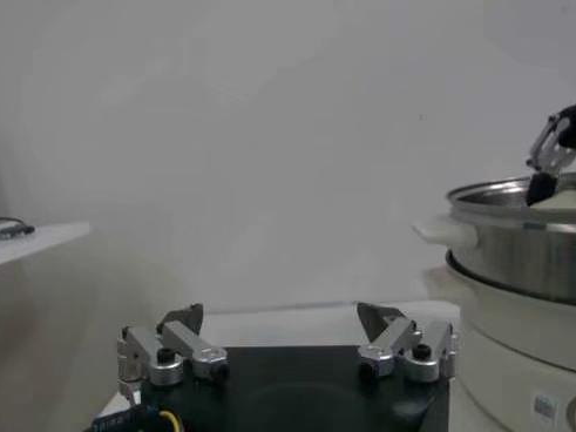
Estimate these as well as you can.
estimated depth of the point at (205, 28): 669 millimeters.
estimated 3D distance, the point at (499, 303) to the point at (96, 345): 742 millimeters.
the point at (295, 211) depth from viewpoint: 707 millimeters.
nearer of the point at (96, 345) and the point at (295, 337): The point at (295, 337).
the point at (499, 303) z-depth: 344 millimeters.
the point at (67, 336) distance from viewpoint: 767 millimeters.
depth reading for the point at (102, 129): 705 millimeters.
